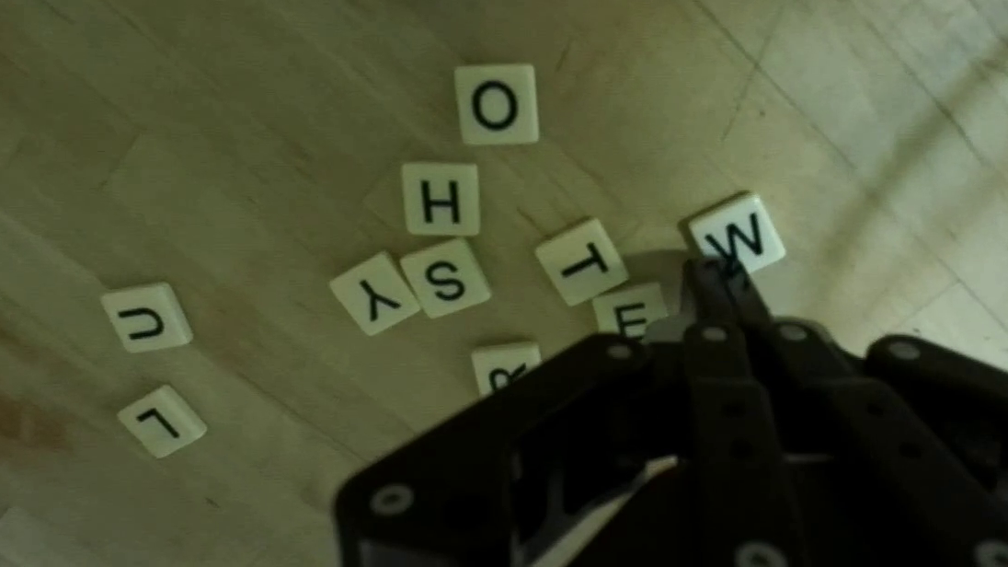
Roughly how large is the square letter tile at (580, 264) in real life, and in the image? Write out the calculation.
Real size ≈ 1.9 cm
Edges: (551, 280), (613, 246)
Size in pixels = √((613 − 551)² + (280 − 246)²) = 71 px
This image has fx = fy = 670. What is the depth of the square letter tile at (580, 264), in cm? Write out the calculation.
Depth = focal length × real size / size in pixels = 670 × 1.9 / 71 = 17.9 cm
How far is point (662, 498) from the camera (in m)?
0.088
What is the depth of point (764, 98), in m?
0.160
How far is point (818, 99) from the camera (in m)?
0.160
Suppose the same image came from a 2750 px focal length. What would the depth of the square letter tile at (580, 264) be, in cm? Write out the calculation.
Depth = focal length × real size / size in pixels = 2750 × 1.9 / 71 = 73.6 cm
